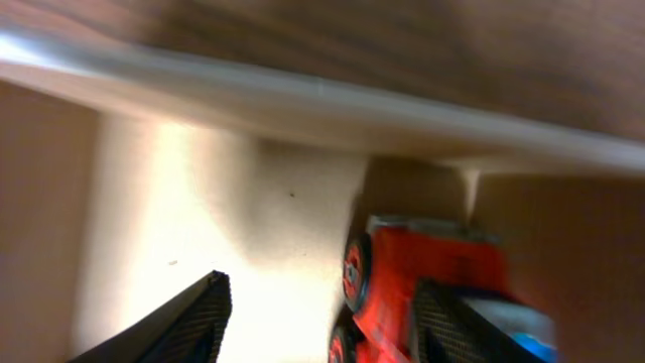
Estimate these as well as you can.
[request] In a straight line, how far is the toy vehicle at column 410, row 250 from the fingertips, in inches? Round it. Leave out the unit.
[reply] 2
